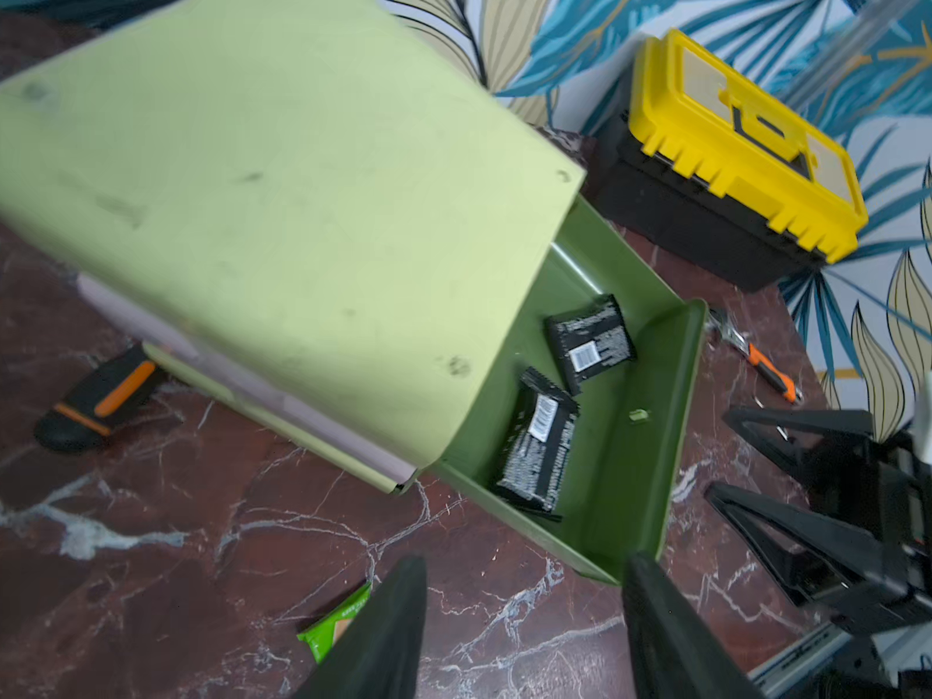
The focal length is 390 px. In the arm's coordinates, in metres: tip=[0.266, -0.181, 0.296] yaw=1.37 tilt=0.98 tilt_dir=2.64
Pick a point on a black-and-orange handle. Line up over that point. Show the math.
Black-and-orange handle: pixel (94, 398)
Where the gripper would land: (460, 562)
Error right in the picture ≈ -0.207 m
Error up in the picture ≈ 0.091 m
Picture right, in the arm's axes = (cos(yaw), sin(yaw)) = (cos(1.37), sin(1.37)) = (0.199, 0.980)
Picture up, in the arm's axes = (-sin(yaw), cos(yaw)) = (-0.980, 0.199)
Move = error right × picture right + error up × picture up = -0.207 × (0.199, 0.980) + 0.091 × (-0.980, 0.199) = (-0.130, -0.185) m
New position = tip + move = (0.266, -0.181) + (-0.130, -0.185) = (0.136, -0.366) m
Distance to move = √((-0.130)² + (-0.185)²) = 0.226 m
Lined up before moving (within 0.02 m)? 0.226 ≥ 0.02, so no
